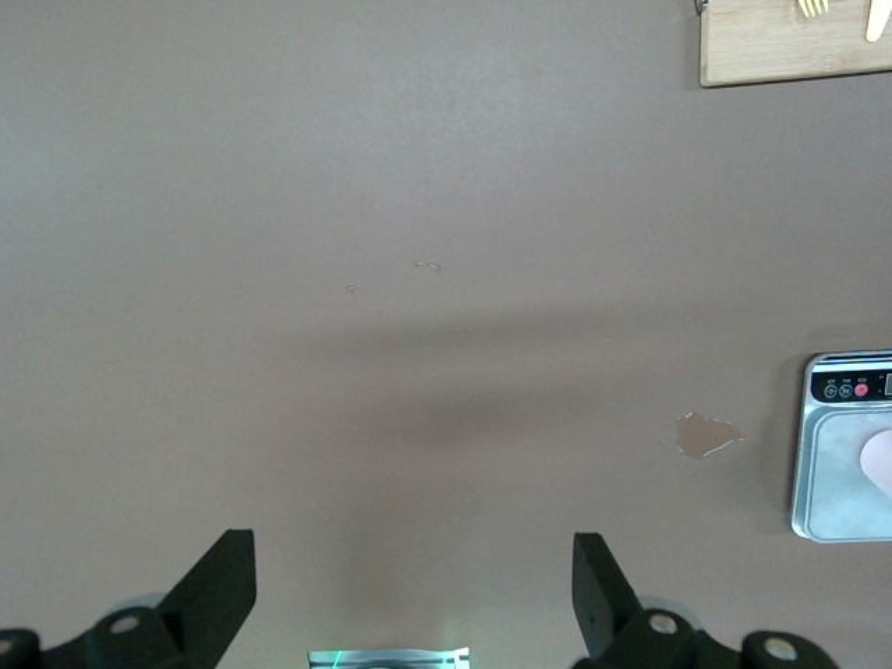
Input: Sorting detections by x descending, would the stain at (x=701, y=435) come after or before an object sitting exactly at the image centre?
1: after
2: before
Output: 2
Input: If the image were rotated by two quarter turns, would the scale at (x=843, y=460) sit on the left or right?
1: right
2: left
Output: 2
